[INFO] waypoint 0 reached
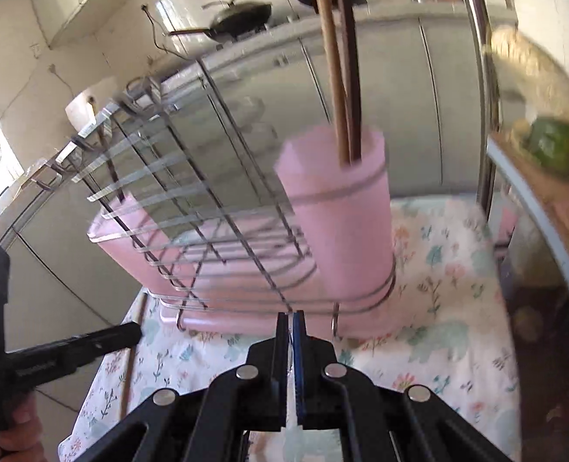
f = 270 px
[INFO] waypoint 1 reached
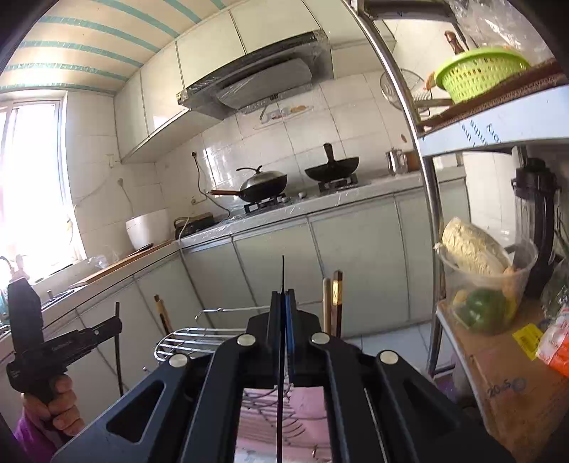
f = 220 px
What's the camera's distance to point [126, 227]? Approx. 122.2 centimetres
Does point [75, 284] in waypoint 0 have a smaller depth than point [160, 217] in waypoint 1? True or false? True
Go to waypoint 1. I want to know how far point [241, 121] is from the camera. Approx. 142.0 centimetres
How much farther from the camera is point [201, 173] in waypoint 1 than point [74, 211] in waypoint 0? 90.6 centimetres
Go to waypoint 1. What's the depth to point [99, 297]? Approx. 64.5 centimetres
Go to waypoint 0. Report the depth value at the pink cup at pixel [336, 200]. Approx. 12.6 centimetres
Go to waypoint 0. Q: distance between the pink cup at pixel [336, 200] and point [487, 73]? Approx. 43.6 centimetres
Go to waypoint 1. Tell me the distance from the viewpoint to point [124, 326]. Approx. 72.5 centimetres
